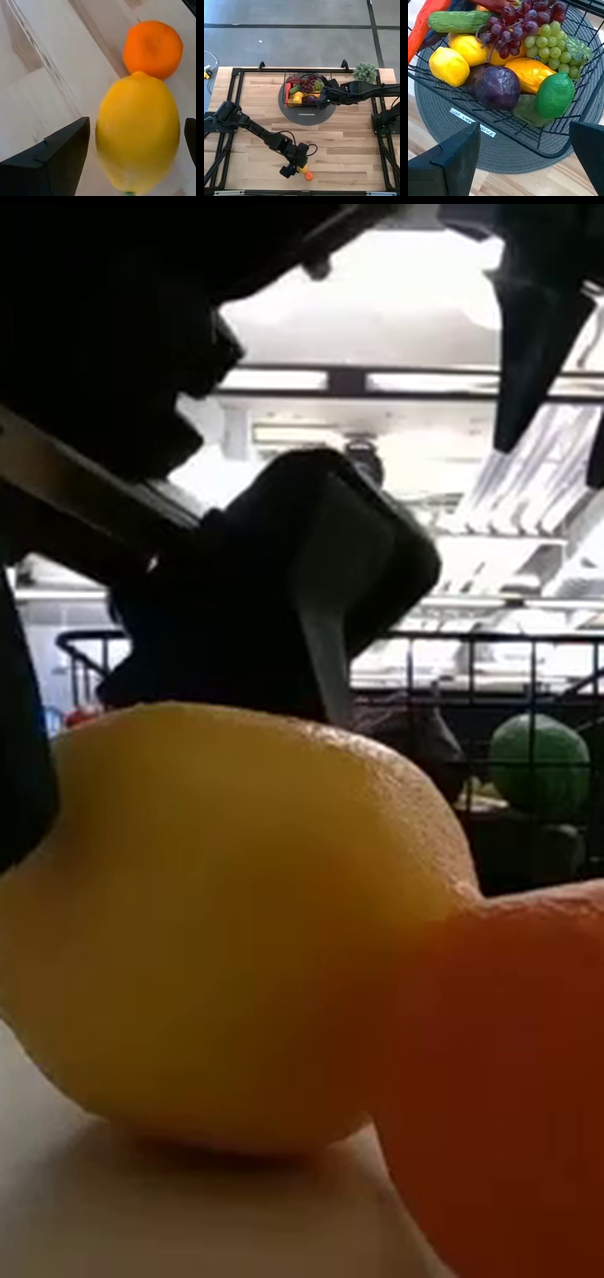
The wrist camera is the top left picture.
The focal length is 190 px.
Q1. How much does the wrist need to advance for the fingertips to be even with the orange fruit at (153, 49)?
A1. Around 2.6 cm

